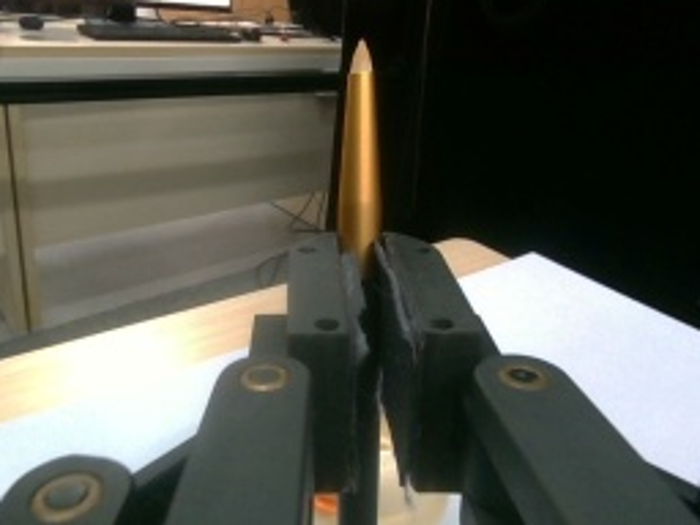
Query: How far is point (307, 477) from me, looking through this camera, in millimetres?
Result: 60
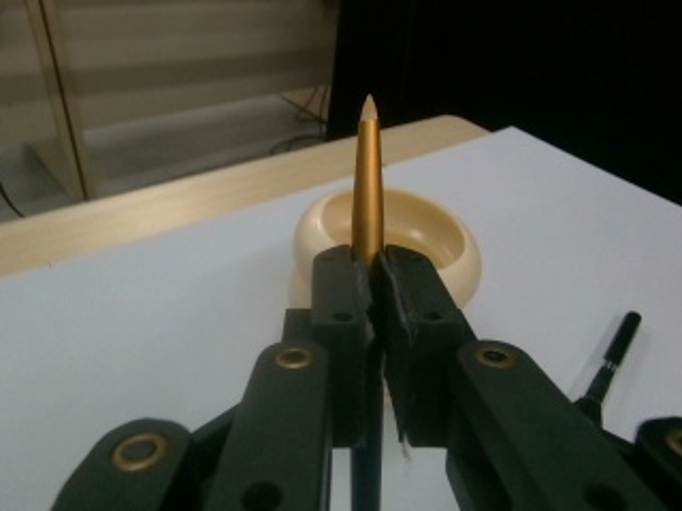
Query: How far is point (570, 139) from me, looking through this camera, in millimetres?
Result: 1150
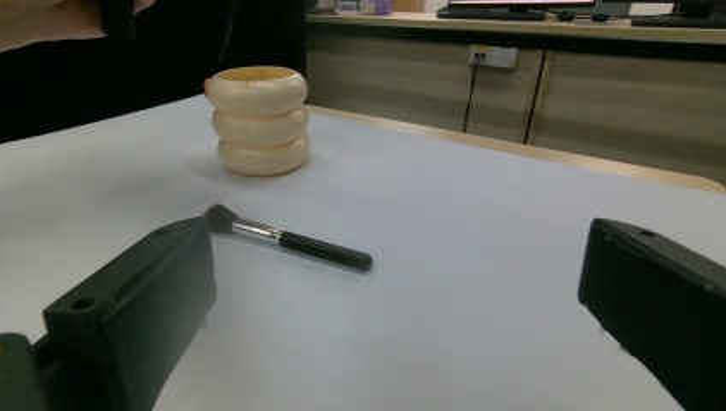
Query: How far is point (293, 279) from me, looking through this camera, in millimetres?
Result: 261
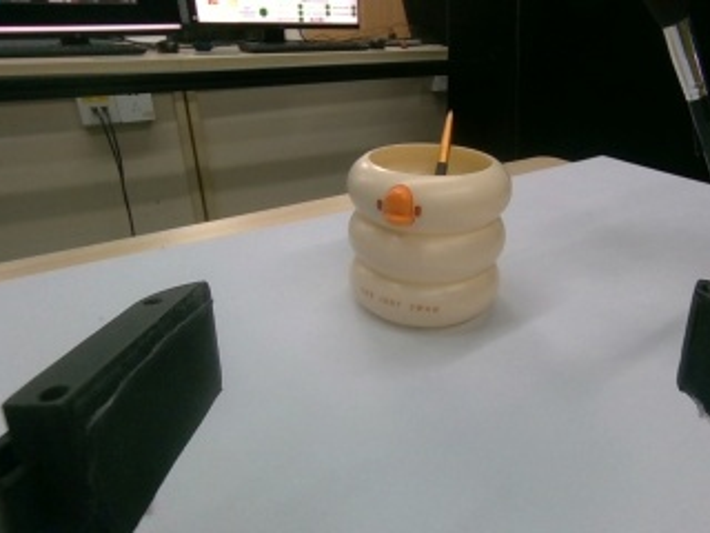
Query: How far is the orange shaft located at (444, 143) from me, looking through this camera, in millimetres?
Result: 324
